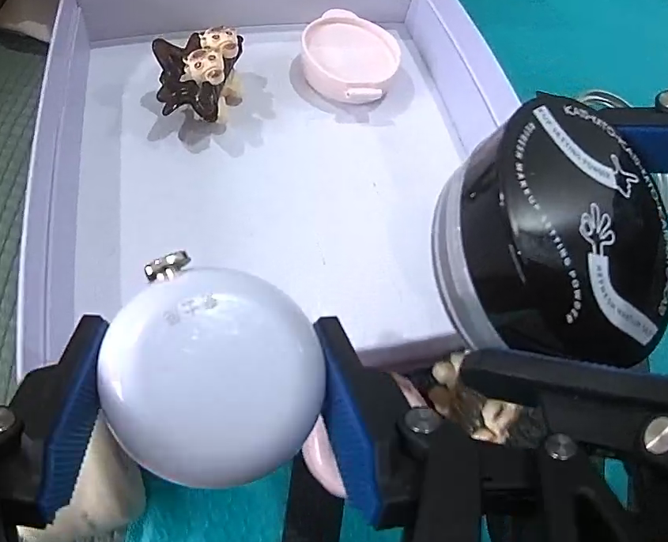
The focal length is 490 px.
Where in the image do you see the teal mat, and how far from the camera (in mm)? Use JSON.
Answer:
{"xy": [542, 22], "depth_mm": 373}

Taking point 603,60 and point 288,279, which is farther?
point 603,60

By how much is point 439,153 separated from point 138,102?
176 millimetres

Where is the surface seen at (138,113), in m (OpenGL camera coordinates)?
(-0.106, 0.087, -0.242)

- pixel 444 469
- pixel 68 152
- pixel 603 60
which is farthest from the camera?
pixel 603 60

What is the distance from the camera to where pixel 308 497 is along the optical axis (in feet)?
0.66

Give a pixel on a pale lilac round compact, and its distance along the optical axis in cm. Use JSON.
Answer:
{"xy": [206, 373], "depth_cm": 10.1}

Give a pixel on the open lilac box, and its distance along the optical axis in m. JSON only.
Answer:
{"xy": [61, 195], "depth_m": 0.191}

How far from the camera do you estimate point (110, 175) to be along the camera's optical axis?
22.6 centimetres

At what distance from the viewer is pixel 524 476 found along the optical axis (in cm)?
7.9

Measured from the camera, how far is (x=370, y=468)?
0.260ft

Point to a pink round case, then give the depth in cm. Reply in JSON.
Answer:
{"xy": [348, 56], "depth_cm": 26.7}

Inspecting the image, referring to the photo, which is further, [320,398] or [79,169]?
[79,169]

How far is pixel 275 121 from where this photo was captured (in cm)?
25.8

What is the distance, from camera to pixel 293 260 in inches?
9.19

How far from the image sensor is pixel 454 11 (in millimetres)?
255

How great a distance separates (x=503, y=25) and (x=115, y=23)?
0.30 m

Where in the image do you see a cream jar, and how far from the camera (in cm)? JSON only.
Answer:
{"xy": [100, 503], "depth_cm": 14.1}

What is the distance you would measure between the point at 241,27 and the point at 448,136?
0.14 metres

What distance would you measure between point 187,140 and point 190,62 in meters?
0.04

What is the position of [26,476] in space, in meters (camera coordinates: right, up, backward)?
(-0.047, -0.036, -0.062)

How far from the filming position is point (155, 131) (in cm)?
24.0

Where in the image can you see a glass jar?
(609,101)
